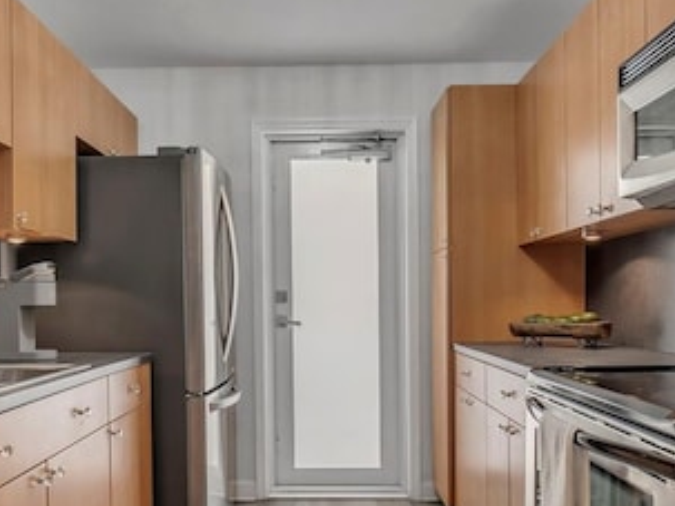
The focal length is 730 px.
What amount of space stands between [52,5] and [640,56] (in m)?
2.43

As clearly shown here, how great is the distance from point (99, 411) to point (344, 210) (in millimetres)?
2149

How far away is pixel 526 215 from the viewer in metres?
3.40

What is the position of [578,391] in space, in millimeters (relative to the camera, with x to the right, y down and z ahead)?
(576, 334, 1739)

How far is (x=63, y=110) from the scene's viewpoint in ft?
9.40

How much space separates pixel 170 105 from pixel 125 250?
1.28 m

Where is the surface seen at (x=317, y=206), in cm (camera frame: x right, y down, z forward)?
(-12, -26, 419)

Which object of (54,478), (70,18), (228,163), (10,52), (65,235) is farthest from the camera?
(228,163)

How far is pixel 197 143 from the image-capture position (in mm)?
4092

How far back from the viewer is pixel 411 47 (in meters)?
3.85

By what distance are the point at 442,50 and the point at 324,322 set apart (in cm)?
159

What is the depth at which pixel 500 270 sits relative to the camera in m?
3.53

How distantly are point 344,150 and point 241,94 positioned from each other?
2.12 ft

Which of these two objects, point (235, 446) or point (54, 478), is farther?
point (235, 446)

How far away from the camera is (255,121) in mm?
4089

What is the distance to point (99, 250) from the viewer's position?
3107mm

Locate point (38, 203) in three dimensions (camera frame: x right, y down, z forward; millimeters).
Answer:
(-1058, -169, 2581)

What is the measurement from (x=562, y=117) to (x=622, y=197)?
0.75m

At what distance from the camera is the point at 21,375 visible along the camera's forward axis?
2261 millimetres

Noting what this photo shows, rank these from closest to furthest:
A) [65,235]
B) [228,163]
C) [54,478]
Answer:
[54,478], [65,235], [228,163]

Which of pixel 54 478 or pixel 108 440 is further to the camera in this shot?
pixel 108 440

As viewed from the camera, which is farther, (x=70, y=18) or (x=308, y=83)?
(x=308, y=83)

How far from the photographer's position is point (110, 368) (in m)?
2.50
